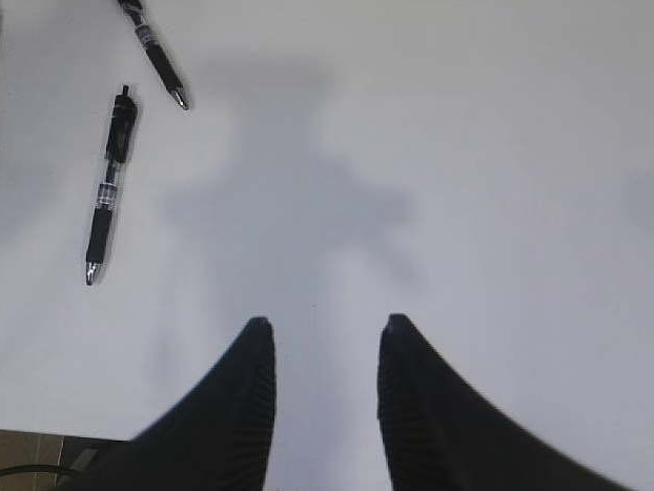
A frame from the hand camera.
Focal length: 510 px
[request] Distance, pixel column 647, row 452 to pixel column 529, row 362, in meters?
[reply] roughly 0.090 m
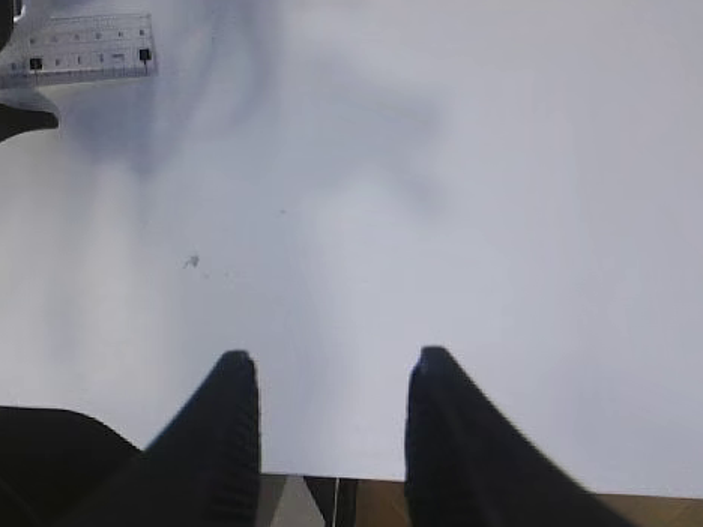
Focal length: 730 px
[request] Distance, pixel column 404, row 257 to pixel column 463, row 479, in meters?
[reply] roughly 0.263 m
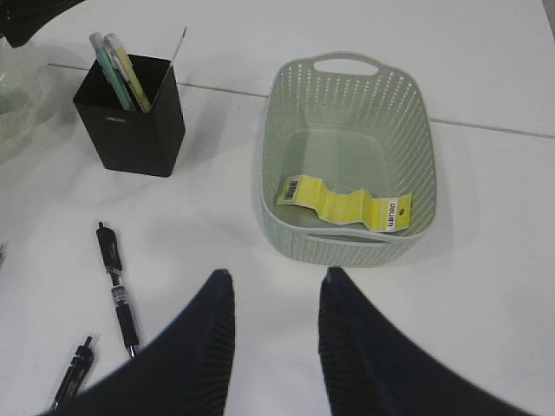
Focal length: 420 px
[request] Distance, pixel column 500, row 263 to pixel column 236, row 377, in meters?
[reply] roughly 0.276 m
